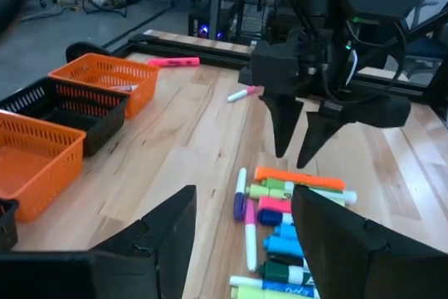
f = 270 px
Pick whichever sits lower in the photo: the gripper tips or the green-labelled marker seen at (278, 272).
The green-labelled marker seen at (278, 272)
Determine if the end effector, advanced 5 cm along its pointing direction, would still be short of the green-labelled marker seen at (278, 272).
Yep
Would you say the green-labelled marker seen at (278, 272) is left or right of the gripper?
Right
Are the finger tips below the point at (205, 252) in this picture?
Nope
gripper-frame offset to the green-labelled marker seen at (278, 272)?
4.4 cm right, 14.4 cm down, 10.8 cm forward
